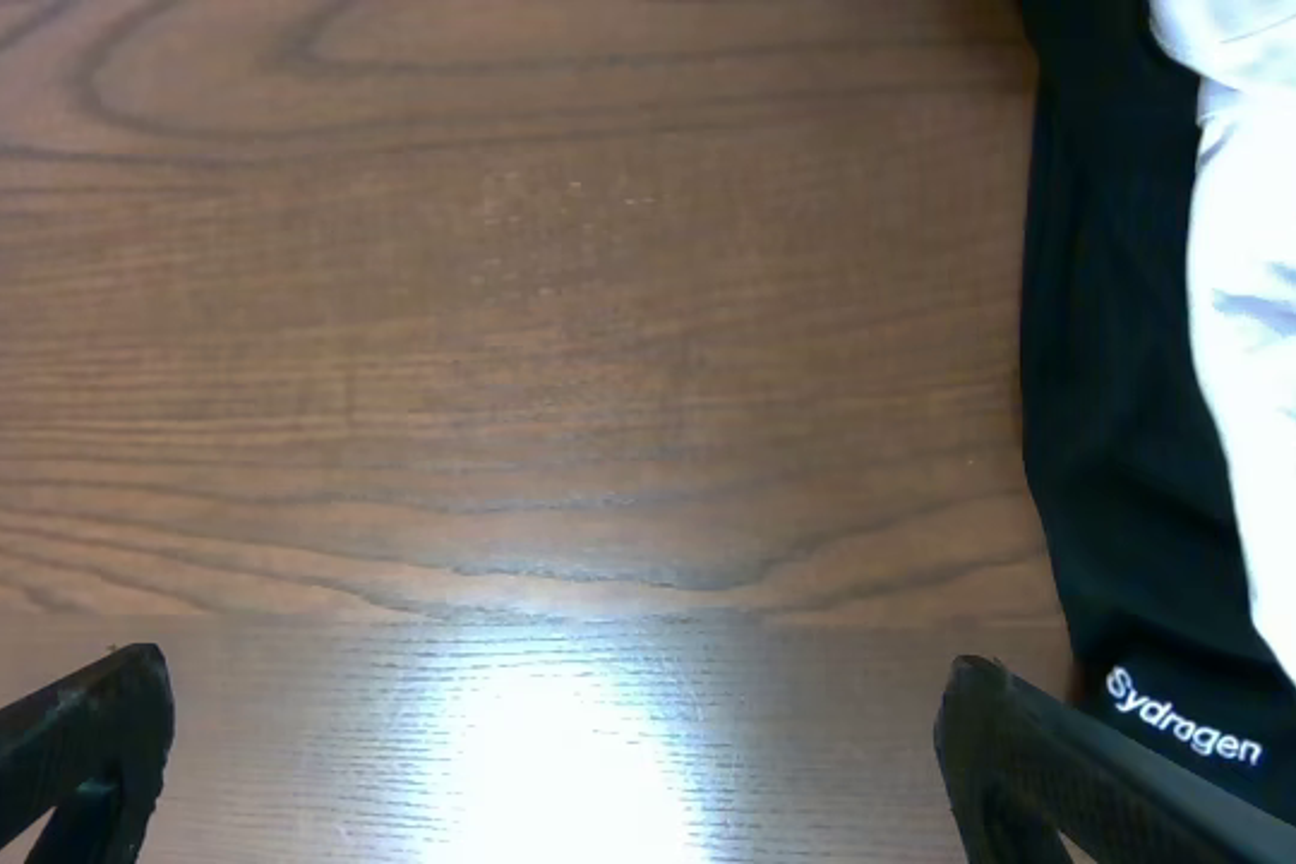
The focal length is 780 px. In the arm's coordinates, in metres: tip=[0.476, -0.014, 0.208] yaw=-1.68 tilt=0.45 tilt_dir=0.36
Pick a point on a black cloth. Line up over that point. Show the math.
Black cloth: at (1124, 454)
Spot straight below the gripper: (673, 502)
Error right in the picture: about 0.148 m
Error up in the picture: about 0.023 m
Picture right, in the arm's axes = (cos(yaw), sin(yaw)) = (cos(-1.68), sin(-1.68)) = (-0.109, -0.994)
Picture up, in the arm's axes = (-sin(yaw), cos(yaw)) = (0.994, -0.109)
Move = error right * picture right + error up * picture up = 0.148 * (-0.109, -0.994) + 0.023 * (0.994, -0.109) = (0.007, -0.150) m
New position = tip + move = (0.476, -0.014) + (0.007, -0.150) = (0.483, -0.164) m
Length of the move = sqrt(0.007^2 + (-0.150)^2) = 0.150 m
Lined up already (within 0.02 m)? 0.150 >= 0.02, so no
